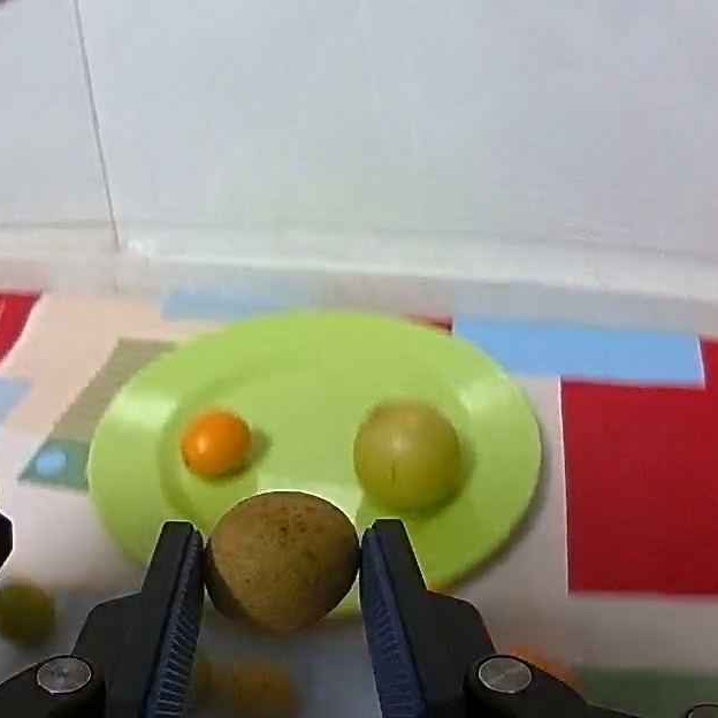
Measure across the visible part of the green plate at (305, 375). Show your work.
Physical span ~ 21.9 cm
Edges: (99, 425), (539, 463)
Apparent span = sqrt((539 - 99)**2 + (463 - 425)**2) = 442 px
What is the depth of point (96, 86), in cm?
42.4
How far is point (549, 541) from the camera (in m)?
0.29
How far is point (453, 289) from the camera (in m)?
0.42
